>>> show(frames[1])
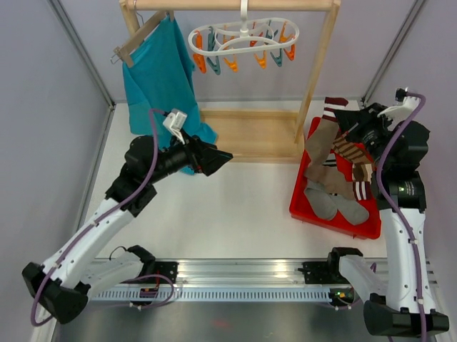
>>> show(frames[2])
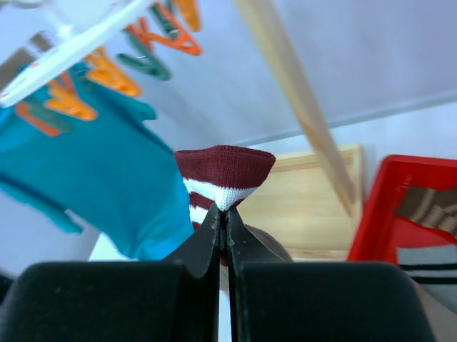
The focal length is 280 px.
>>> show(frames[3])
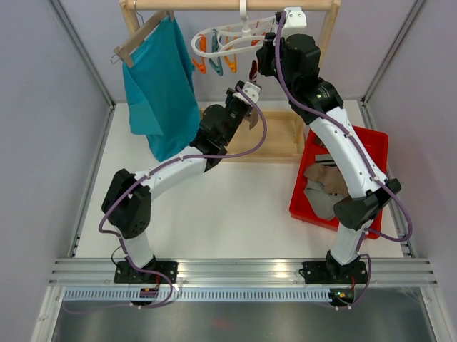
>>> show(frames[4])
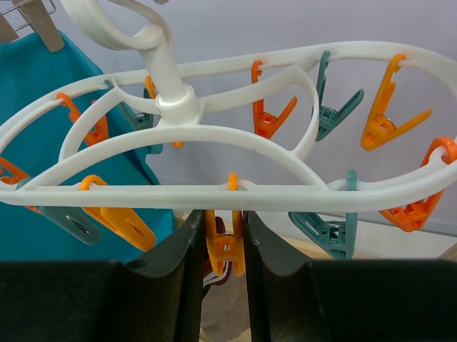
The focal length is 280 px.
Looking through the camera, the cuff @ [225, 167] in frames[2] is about 13.2 cm away.
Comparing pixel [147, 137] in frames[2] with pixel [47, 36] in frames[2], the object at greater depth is pixel [147, 137] in frames[2].
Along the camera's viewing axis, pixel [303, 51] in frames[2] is 56.8 cm out.
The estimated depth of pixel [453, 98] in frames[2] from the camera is 55.9 cm.
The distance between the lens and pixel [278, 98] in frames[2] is 67.8 cm.
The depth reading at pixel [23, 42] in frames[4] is 29.6 cm.
